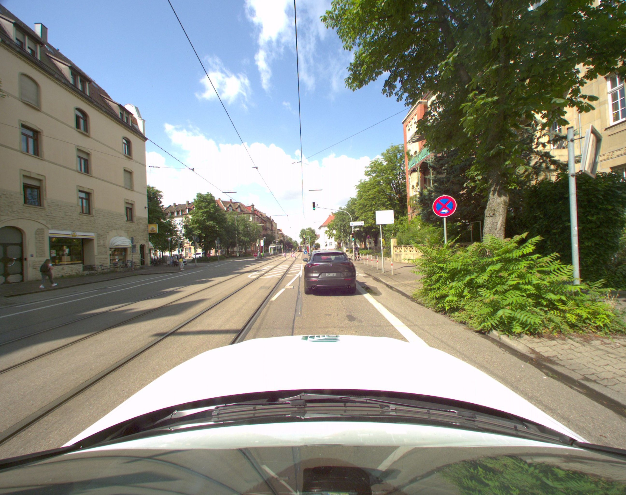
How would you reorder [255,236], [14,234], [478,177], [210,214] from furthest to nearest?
1. [255,236]
2. [210,214]
3. [14,234]
4. [478,177]

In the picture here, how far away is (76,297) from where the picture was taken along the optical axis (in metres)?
10.6

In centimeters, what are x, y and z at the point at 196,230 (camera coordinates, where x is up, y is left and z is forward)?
(285, 2280, 4413)

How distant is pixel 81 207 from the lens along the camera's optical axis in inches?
792

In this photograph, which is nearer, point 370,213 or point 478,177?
point 478,177

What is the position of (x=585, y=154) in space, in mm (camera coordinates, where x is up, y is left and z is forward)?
(1439, -4252, 3720)

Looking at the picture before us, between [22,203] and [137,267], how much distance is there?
11.5 m

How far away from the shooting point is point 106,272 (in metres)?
21.7

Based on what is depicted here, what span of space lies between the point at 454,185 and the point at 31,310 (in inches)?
634

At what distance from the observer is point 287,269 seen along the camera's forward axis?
17798 mm

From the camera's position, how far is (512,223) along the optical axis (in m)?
11.8

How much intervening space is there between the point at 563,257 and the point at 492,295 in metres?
4.60

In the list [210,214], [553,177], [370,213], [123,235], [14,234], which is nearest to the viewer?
[553,177]

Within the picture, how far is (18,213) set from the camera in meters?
15.2

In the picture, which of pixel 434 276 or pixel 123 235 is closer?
pixel 434 276

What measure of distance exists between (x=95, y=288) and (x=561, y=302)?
1951cm

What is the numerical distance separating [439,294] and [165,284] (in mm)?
13737

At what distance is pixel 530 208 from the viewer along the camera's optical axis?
727 cm

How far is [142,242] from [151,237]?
6767mm

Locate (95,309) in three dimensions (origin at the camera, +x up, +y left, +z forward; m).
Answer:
(-1.89, 6.67, 7.04)

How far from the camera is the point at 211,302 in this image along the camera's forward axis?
7.20m

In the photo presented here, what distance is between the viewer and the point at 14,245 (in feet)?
49.4
